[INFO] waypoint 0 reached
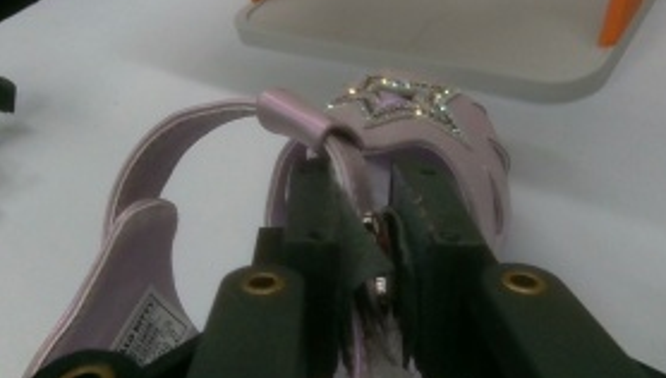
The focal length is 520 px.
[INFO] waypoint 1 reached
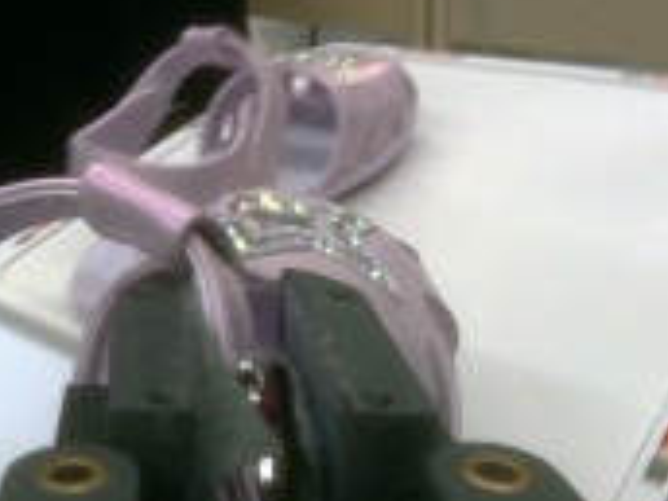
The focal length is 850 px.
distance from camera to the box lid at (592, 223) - 31.5 centimetres.
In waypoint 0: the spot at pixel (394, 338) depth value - 8.6 centimetres.
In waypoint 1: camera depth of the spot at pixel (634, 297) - 27.8 centimetres.
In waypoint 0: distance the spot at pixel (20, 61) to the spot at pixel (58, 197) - 22.3 centimetres.
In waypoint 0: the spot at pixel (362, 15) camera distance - 31.8 centimetres.
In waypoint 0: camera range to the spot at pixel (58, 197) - 28.9 centimetres.
